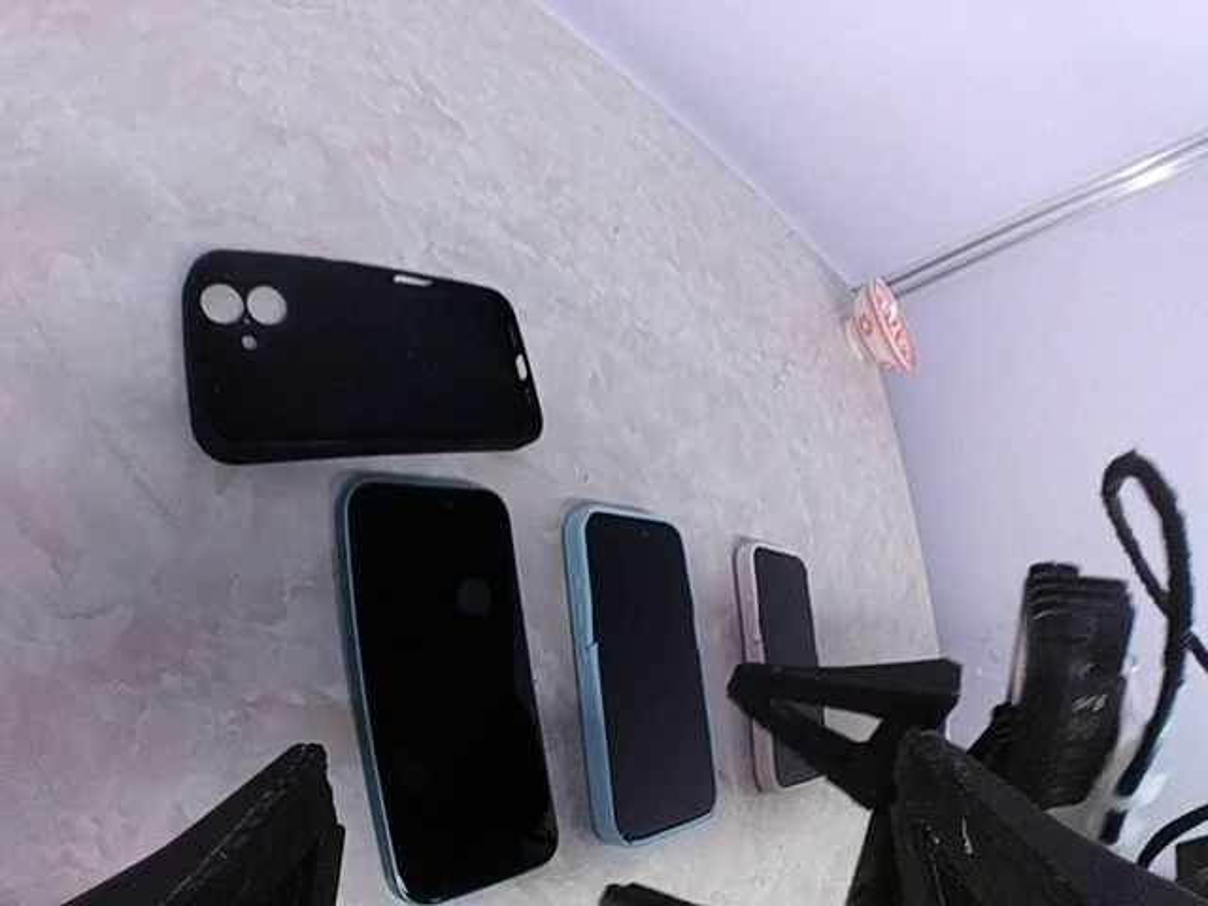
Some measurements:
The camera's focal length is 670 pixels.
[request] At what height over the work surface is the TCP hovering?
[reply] approximately 0.131 metres
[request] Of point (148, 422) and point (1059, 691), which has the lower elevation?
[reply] point (148, 422)
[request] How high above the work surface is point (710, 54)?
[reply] approximately 0.061 metres
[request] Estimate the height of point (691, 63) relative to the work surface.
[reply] approximately 0.041 metres
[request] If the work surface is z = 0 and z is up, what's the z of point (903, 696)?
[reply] approximately 0.132 metres
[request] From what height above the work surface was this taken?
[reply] approximately 0.204 metres
